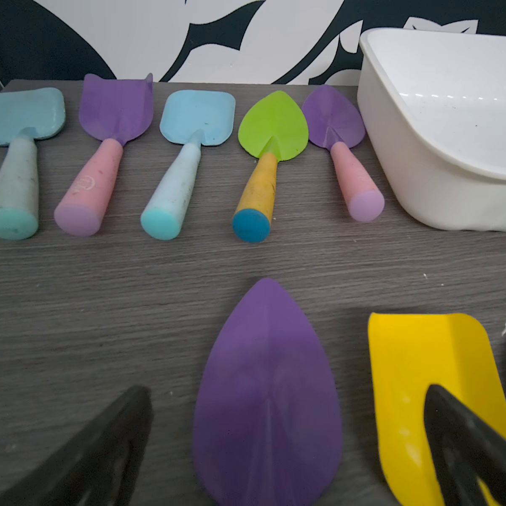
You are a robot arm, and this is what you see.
Input: In the gripper's camera frame: up or down to point at the purple shovel at pixel [268, 438]?
Output: Down.
Input: Which side of the fingers is the purple shovel at pixel [268, 438] on, and how far over?
Output: 0.6 centimeters to the left.
